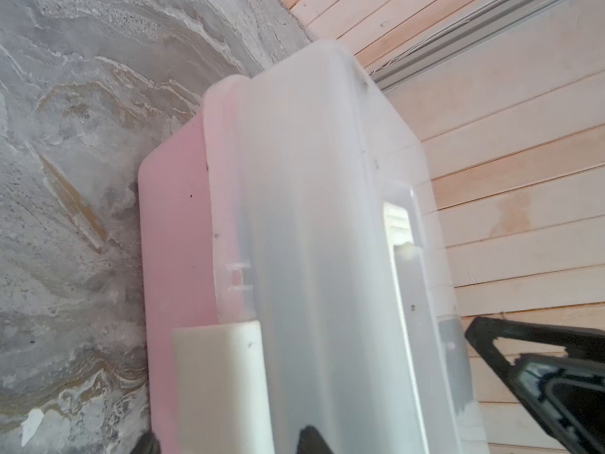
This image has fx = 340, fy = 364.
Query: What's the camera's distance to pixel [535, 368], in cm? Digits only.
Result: 19.4
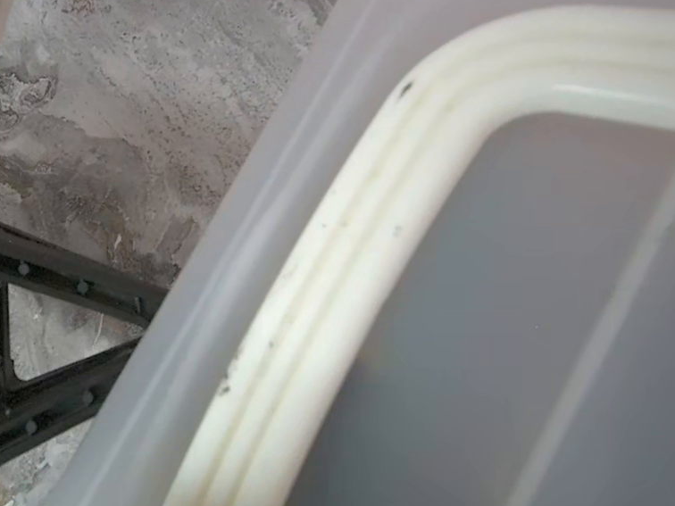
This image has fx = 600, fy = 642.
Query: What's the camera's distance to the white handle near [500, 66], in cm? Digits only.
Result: 10.6
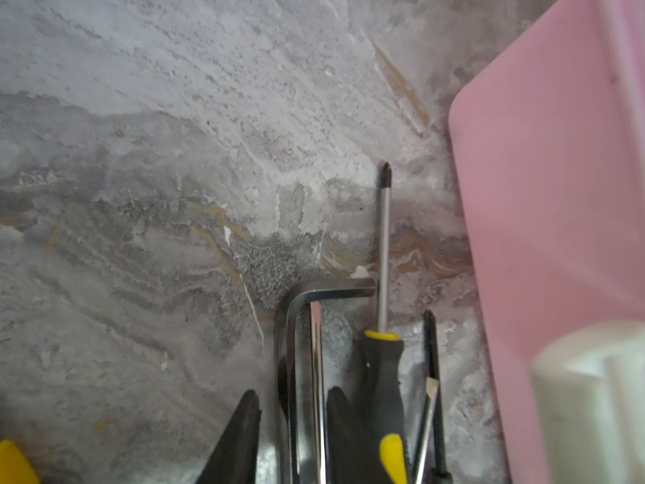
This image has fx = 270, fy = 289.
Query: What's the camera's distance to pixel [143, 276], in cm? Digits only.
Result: 10.0
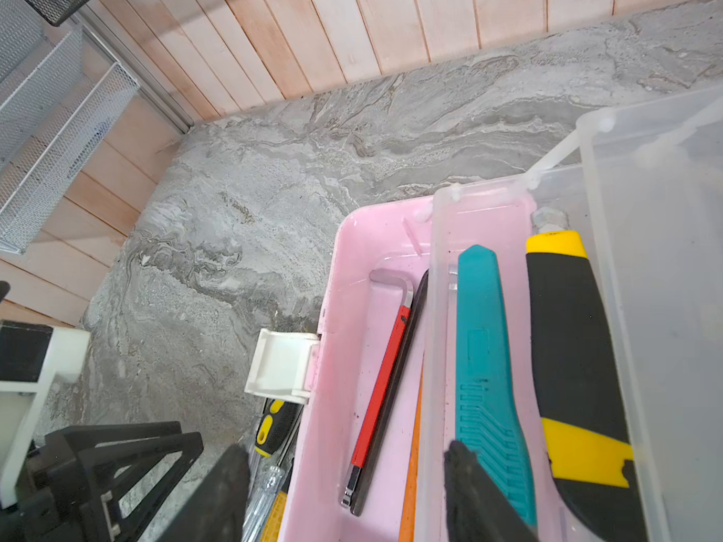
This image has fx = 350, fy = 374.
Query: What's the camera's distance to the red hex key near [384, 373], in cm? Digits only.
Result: 30.0
